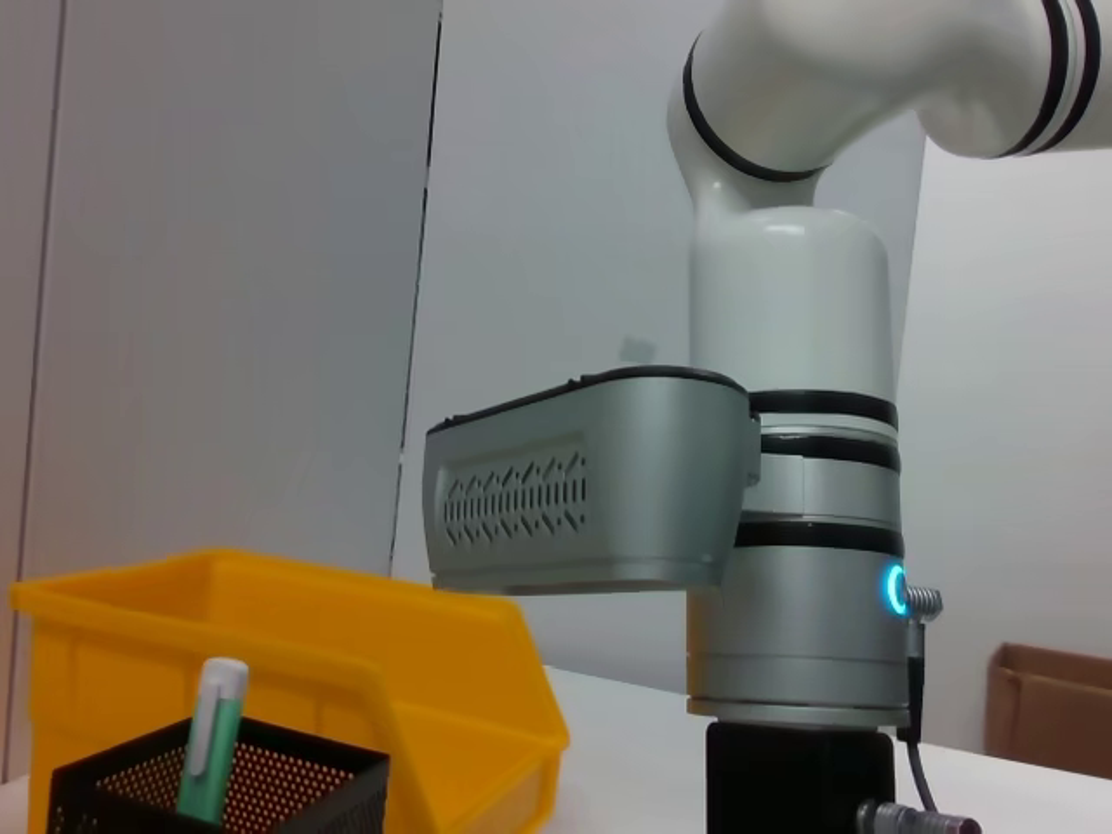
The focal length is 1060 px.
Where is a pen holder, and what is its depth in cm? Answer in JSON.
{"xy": [296, 782], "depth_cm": 35.2}
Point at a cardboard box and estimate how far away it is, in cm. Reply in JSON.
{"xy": [1048, 708], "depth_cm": 230.0}
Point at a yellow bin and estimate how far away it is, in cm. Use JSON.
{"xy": [426, 676], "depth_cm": 53.4}
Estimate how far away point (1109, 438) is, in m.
2.448
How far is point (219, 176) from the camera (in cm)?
66.0
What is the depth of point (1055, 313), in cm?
246.2
